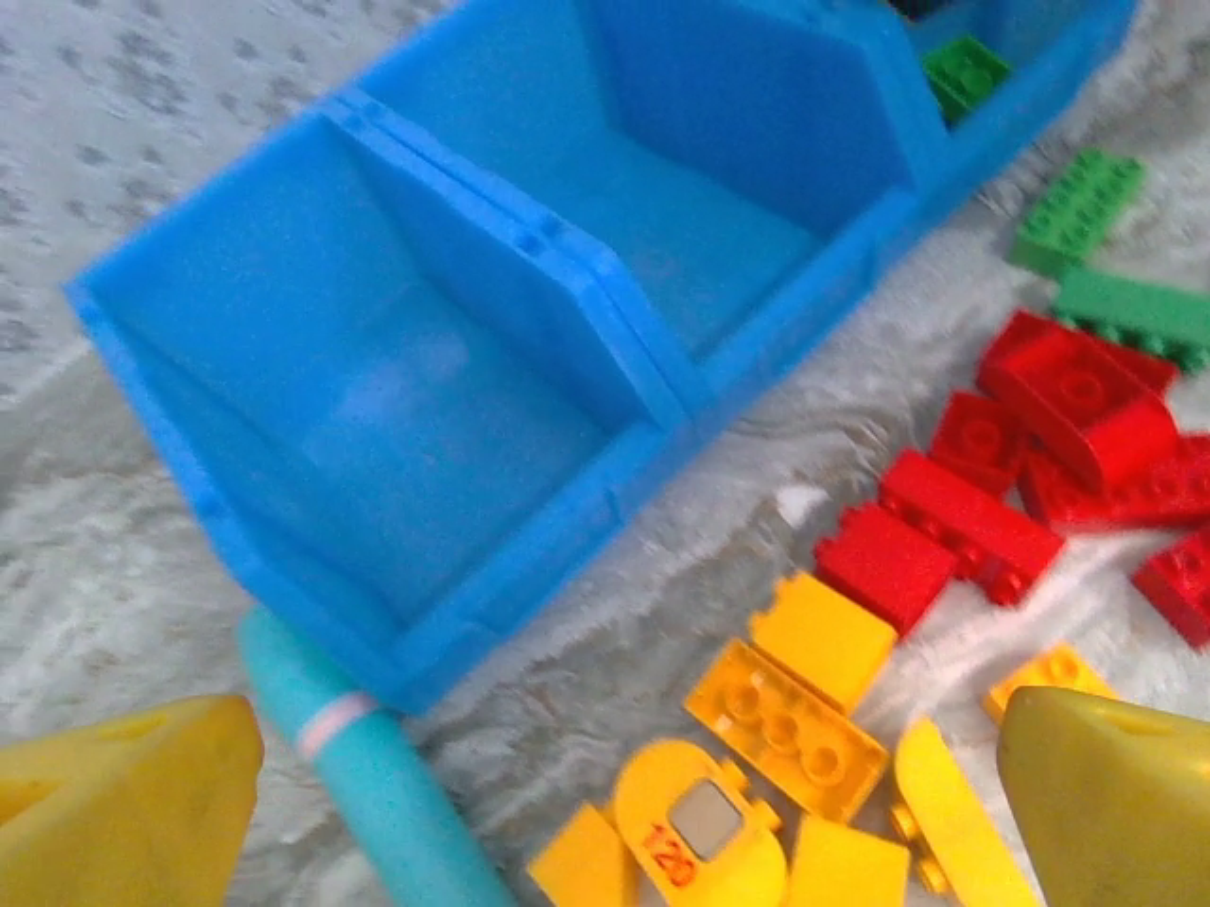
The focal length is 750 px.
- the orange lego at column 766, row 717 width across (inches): 1.3
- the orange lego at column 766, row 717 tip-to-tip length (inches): 2.6
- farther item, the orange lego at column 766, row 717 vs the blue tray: blue tray
